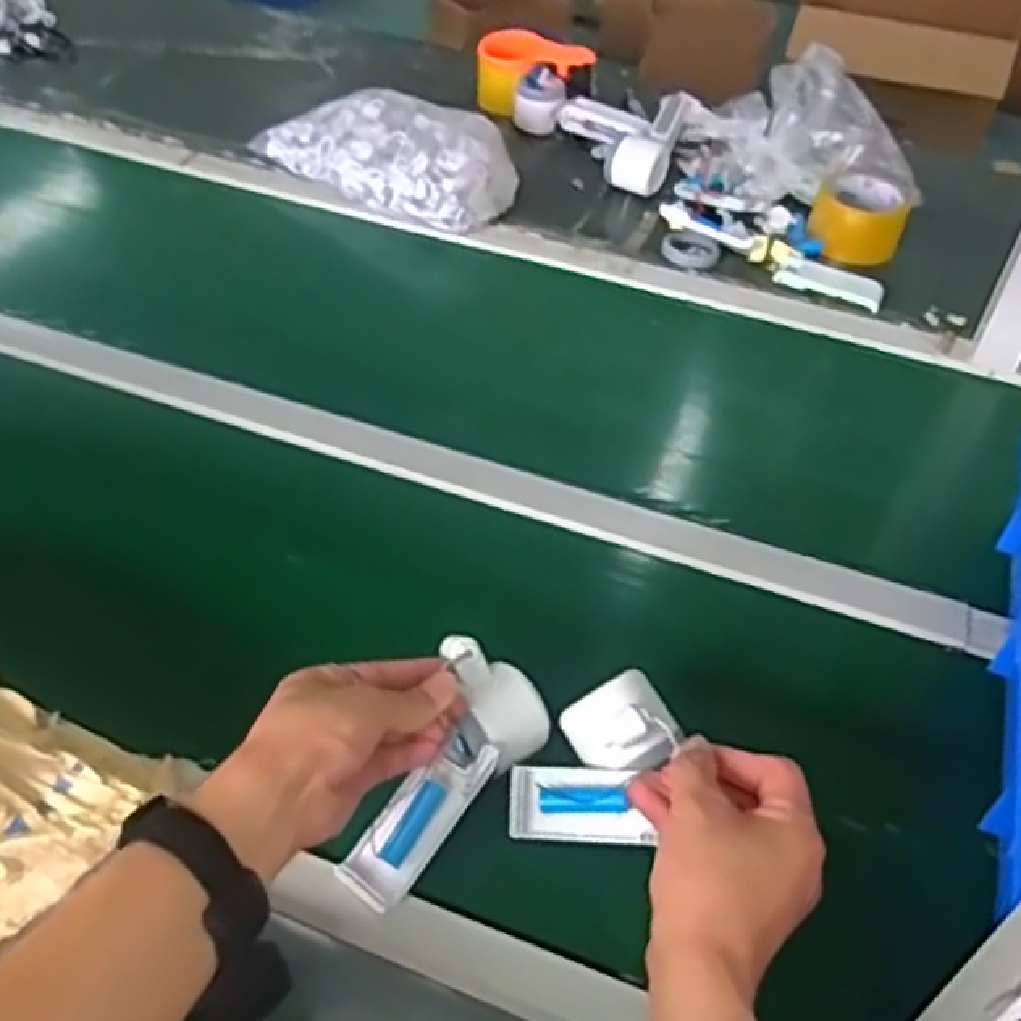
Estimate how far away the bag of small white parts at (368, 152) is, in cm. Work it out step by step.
Edges: (253, 137), (513, 205)
True size ≈ 28.7 cm
Size in the image = √((513 − 253)² + (205 − 137)²) = 269 px
Focal length ≈ 1040 px
Distance = focal length × true size ÷ size in the image = 1040 × 28.7 ÷ 269 = 111.0 cm
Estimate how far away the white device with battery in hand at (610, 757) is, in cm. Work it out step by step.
Edges: (641, 671), (511, 838)
True size ≈ 12.1 cm
Size in the image = √((641 − 511)² + (838 − 671)²) = 212 px
Distance = focal length × true size ÷ size in the image = 1040 × 12.1 ÷ 212 = 59.4 cm
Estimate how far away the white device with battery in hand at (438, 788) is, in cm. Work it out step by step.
Edges: (500, 660), (383, 912)
True size ≈ 15.8 cm
Size in the image = √((500 − 383)² + (912 − 660)²) = 278 px
Distance = focal length × true size ÷ size in the image = 1040 × 15.8 ÷ 278 = 59.1 cm
